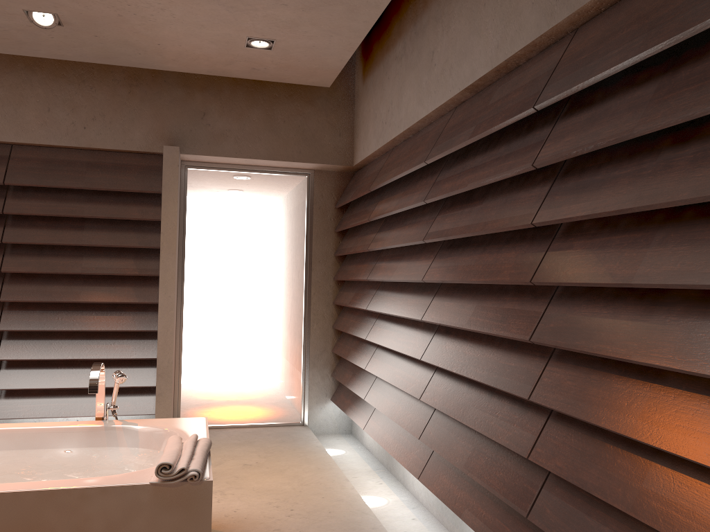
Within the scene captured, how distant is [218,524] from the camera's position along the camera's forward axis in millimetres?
2831

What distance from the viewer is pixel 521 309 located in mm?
2143

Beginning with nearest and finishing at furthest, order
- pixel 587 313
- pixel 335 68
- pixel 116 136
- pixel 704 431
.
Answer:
1. pixel 704 431
2. pixel 587 313
3. pixel 335 68
4. pixel 116 136

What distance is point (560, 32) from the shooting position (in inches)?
82.3

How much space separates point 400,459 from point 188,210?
8.18 feet

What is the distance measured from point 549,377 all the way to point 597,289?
33cm

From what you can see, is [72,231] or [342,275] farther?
[342,275]

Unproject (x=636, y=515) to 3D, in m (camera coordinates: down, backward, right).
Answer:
(0.61, -1.49, 0.68)

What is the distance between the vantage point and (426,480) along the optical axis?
2.84 meters

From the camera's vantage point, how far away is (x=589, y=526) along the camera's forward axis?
5.66 ft

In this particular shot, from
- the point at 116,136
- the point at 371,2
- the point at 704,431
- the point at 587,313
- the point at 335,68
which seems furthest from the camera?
the point at 116,136

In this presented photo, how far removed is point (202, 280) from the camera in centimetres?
463

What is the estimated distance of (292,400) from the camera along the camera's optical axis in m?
4.78

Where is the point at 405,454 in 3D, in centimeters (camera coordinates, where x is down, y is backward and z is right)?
(98, -317, 26)

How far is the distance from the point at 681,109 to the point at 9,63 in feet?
13.6

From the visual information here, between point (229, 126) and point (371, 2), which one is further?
point (229, 126)

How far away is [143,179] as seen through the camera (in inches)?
166

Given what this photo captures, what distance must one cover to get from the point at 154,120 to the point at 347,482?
2.74m

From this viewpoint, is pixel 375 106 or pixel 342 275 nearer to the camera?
pixel 375 106

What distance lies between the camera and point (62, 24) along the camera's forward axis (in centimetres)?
335

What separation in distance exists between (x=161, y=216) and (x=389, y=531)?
2538 millimetres

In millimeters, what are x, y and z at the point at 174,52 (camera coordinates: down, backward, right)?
(-1298, -3744, -1100)

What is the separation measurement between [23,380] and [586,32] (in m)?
3.84
